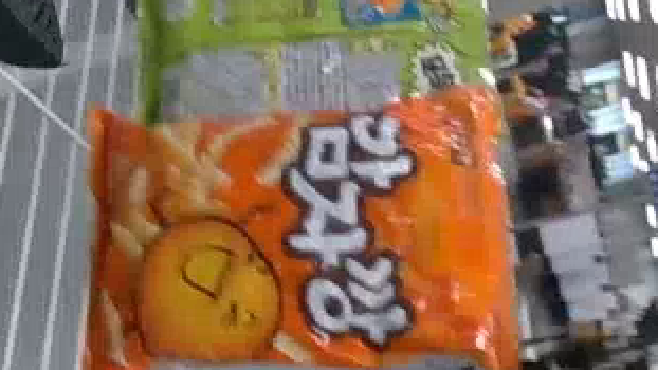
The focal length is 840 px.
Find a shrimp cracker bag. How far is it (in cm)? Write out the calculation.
Position in the image: (324, 237)
Edge pixels: (95, 258), (506, 229)
Span in the image = sqrt((506 - 95)^2 + (258 - 229)^2) = 412 px
Physical span: about 21.5 cm
Distance from the camera = focal length * physical span / span in the image = 840 * 21.5 / 412 = 43.8 cm
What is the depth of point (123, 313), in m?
0.42
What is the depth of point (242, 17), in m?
0.51
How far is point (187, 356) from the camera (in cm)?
41.1
